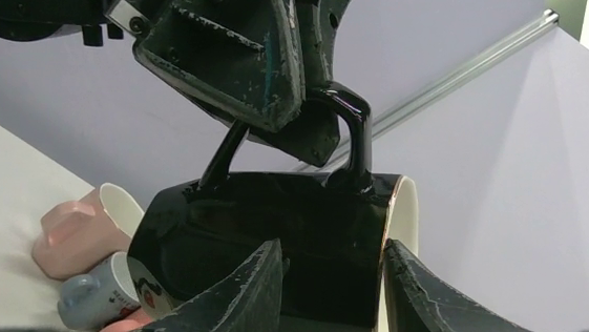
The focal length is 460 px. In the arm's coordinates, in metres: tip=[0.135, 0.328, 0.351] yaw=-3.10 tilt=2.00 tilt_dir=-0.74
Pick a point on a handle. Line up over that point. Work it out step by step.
Handle: pixel (68, 215)
Where the gripper would land: (332, 248)
Error right in the image ≈ -0.147 m
Error up in the image ≈ 0.332 m
Image right, in the arm's axes = (cos(yaw), sin(yaw)) = (cos(-3.10), sin(-3.10)) = (-0.999, -0.042)
Image up, in the arm's axes = (-sin(yaw), cos(yaw)) = (0.042, -0.999)
Move = error right × image right + error up × image up = -0.147 × (-0.999, -0.042) + 0.332 × (0.042, -0.999) = (0.161, -0.325) m
Target = tip + move = (0.135, 0.328) + (0.161, -0.325) = (0.296, 0.003) m
Length of the move = √(0.161² + (-0.325)²) = 0.363 m
Lined up before moving (within 0.02 m)? 0.363 ≥ 0.02, so no
